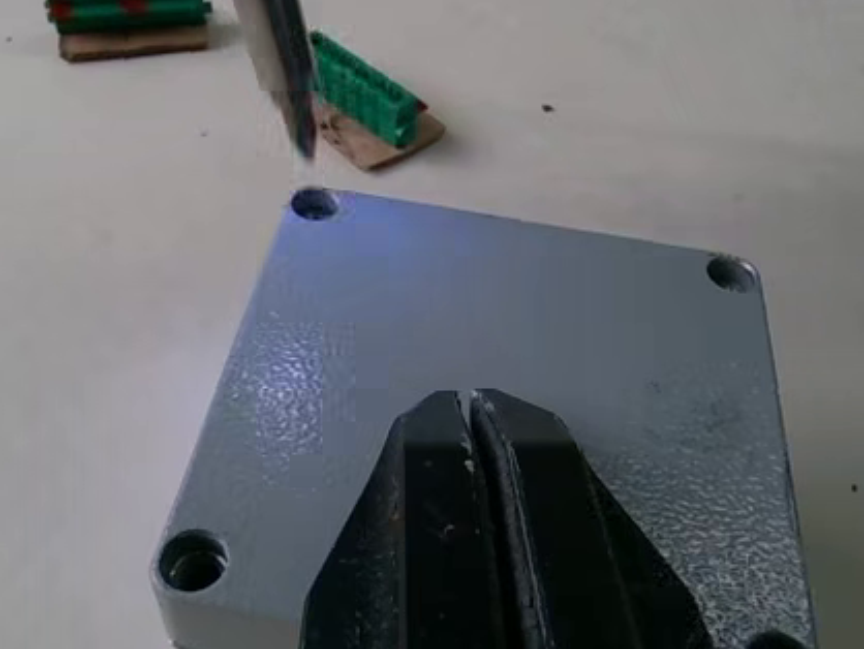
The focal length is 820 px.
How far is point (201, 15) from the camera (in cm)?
25.6
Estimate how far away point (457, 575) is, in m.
0.07
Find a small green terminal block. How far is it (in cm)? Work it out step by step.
Position in the image: (354, 87)
Edges: (344, 113), (373, 70)
Apparent size = sqrt((373 - 344)**2 + (113 - 70)**2) = 52 px
True size ~ 1.4 cm
Depth = focal length * true size / apparent size = 820 * 1.4 / 52 = 22.1 cm
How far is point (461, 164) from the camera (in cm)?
23.1
